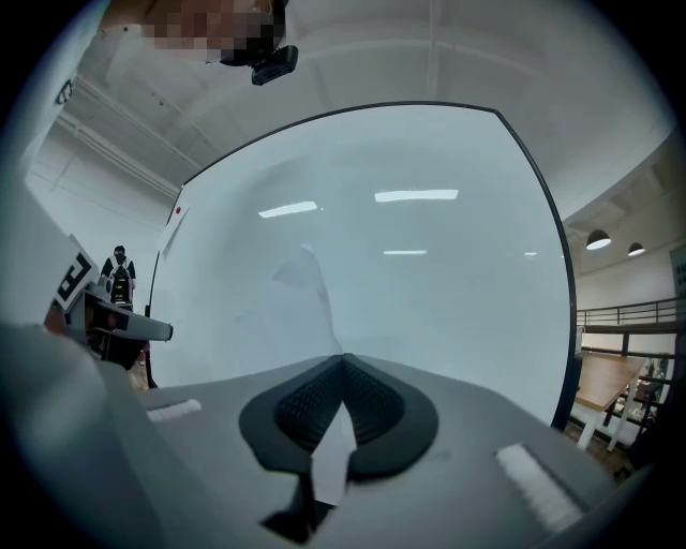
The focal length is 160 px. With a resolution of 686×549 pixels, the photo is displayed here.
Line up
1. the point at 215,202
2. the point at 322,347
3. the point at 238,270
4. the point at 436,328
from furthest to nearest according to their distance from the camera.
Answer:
1. the point at 215,202
2. the point at 238,270
3. the point at 322,347
4. the point at 436,328

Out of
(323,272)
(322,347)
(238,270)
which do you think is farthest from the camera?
(238,270)

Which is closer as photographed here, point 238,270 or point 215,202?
point 238,270

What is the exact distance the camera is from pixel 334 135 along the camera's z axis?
0.289m

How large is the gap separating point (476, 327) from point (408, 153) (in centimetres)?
28.7

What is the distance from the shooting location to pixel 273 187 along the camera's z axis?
0.980 feet

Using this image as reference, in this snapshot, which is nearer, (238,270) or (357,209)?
(357,209)

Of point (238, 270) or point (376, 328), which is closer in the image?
point (376, 328)

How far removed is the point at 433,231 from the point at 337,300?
0.527 feet

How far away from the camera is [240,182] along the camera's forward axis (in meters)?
0.342

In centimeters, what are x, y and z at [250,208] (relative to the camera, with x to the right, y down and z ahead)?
(-19.8, -13.8, 30.5)

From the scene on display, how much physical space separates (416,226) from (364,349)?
17.5 centimetres

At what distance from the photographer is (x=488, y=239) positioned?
0.175 m

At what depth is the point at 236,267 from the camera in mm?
280

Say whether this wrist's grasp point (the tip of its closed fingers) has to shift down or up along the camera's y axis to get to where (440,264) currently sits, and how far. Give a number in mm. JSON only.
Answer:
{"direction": "up", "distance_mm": 64}

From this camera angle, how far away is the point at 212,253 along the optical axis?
1.026 feet

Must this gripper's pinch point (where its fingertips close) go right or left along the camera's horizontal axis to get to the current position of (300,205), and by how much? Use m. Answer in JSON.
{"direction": "left", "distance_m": 0.068}

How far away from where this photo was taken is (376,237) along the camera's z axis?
21.8cm

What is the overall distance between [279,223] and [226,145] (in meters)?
3.142

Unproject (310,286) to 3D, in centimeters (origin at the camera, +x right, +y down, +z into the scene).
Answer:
(-4.6, 1.9, 22.4)

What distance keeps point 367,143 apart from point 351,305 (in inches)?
11.77

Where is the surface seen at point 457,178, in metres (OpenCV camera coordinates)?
(0.178, -0.148, 0.202)

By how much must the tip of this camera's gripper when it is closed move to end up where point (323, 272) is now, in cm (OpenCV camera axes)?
(-2.2, -5.3, 12.1)

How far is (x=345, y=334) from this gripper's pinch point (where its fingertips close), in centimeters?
9.9

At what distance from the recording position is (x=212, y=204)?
0.362m

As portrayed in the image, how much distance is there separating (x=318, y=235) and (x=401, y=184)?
0.150 m

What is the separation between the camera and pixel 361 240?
0.222m
